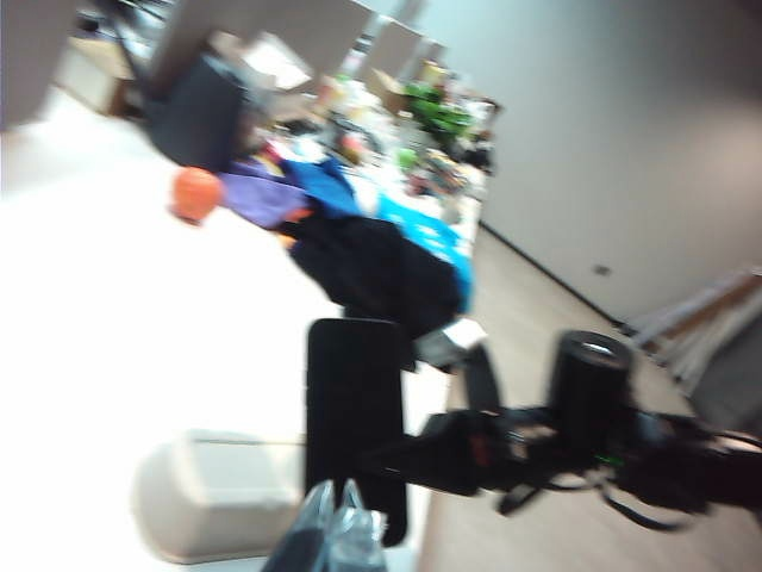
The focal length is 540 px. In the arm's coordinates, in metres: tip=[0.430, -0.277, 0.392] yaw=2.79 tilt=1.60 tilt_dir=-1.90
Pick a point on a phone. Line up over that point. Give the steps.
Phone: pixel (351, 395)
Where the gripper would land: below the picture
Gap right in the picture ≈ 0.070 m
Gap up in the picture ≈ 0.262 m
Picture right, in the arm's axes = (cos(yaw), sin(yaw)) = (cos(2.79), sin(2.79)) = (-0.939, 0.344)
Picture up, in the arm's axes = (-sin(yaw), cos(yaw)) = (-0.344, -0.939)
Move = gap right · picture right + gap up · picture up = 0.070 · (-0.939, 0.344) + 0.262 · (-0.344, -0.939) = (-0.156, -0.222) m
New position = tip + move = (0.430, -0.277) + (-0.156, -0.222) = (0.274, -0.499) m
Length of the move = √((-0.156)² + (-0.222)²) = 0.271 m
Lined up already (within 0.02 m)? 0.271 ≥ 0.02, so no
